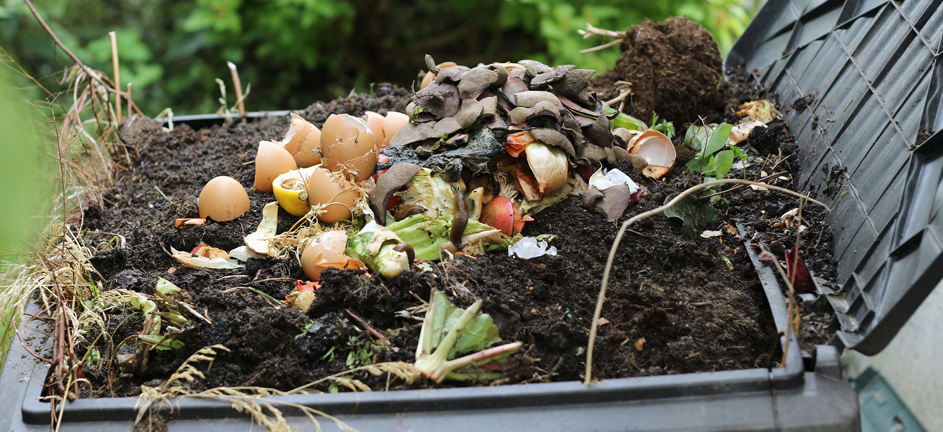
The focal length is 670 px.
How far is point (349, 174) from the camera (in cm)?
55.9
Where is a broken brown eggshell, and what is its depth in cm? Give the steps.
Position in the image: (348, 146)
Opposite edges: (331, 114), (365, 178)
Span in pixels = √((365 - 331)² + (178 - 114)²) = 72 px
True span ≈ 6.0 cm
Distance = focal length × true span / span in pixels = 670 × 6.0 / 72 = 55.8 cm
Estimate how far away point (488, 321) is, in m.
0.438
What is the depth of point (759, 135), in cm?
64.6
